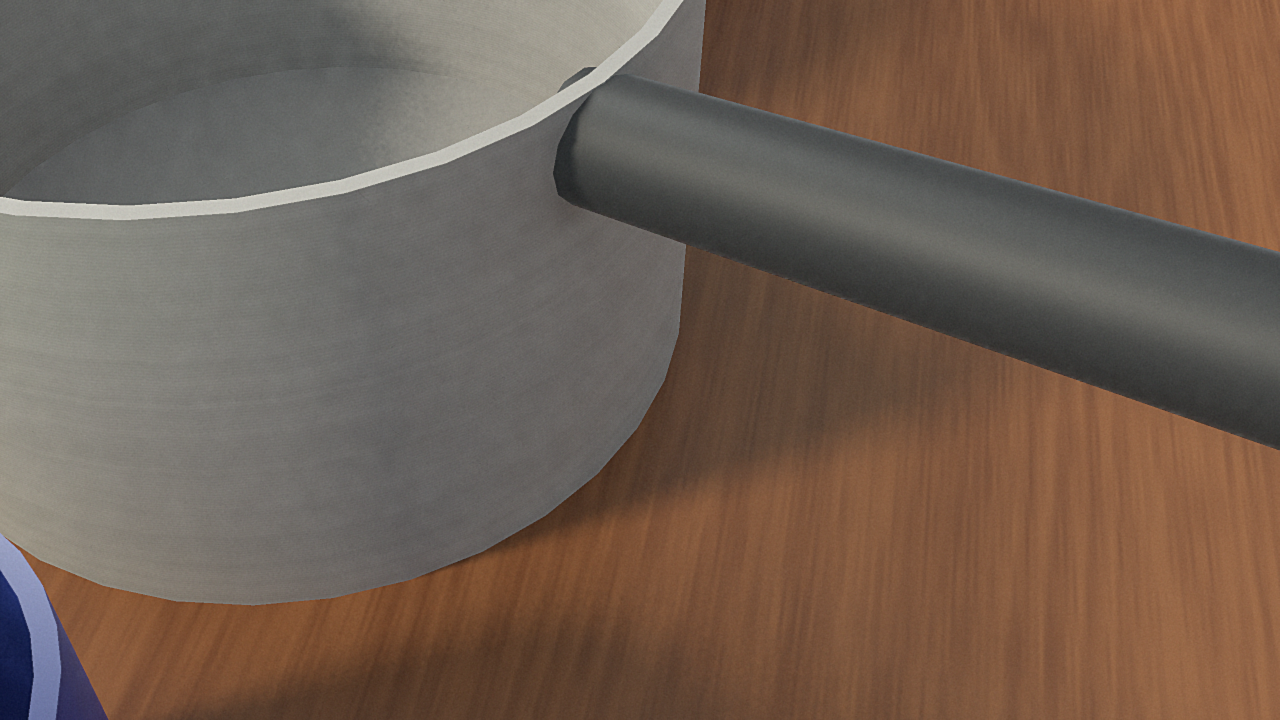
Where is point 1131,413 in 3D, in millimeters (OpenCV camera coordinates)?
(101, 11, 303)

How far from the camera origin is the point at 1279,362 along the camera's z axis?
16.2 centimetres

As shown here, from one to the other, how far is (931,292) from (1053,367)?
1.8 centimetres

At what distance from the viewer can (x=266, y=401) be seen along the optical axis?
228mm

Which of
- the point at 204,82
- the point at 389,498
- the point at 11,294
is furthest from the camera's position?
the point at 204,82

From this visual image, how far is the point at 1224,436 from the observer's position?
0.980ft

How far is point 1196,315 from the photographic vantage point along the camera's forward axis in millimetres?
167

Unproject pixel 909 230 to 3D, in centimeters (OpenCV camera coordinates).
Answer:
(3.4, -1.7, 18.7)

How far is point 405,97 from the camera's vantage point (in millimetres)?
368

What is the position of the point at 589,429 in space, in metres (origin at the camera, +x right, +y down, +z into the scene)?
(-0.010, 0.013, 0.277)

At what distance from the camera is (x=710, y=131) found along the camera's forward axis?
20.7 centimetres

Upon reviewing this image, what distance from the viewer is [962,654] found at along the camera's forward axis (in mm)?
263

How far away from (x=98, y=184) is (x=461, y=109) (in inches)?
3.45

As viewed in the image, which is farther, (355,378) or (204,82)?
(204,82)

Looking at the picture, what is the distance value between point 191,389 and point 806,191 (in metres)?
0.098

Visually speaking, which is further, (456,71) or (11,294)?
(456,71)

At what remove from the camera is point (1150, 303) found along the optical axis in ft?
0.557

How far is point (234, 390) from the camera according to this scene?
22.5 cm

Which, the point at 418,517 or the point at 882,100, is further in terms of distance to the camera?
the point at 882,100

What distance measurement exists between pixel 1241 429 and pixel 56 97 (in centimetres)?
28.0

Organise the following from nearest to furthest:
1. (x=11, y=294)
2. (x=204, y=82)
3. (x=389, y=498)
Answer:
(x=11, y=294) < (x=389, y=498) < (x=204, y=82)

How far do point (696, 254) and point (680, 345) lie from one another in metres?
0.029

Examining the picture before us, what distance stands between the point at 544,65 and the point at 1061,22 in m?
0.147
